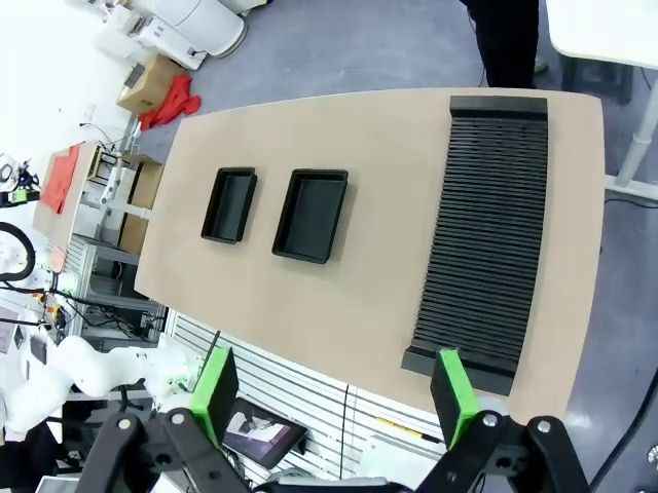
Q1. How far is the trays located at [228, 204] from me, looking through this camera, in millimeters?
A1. 911 mm

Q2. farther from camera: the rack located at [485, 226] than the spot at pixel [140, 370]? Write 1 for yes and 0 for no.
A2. 0

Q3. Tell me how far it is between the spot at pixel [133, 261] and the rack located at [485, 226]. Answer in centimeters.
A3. 203.6 cm

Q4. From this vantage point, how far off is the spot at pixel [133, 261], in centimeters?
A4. 200.4 cm

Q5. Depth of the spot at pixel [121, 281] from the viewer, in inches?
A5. 92.7 in

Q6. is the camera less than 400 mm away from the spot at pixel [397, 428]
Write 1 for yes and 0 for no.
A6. 0

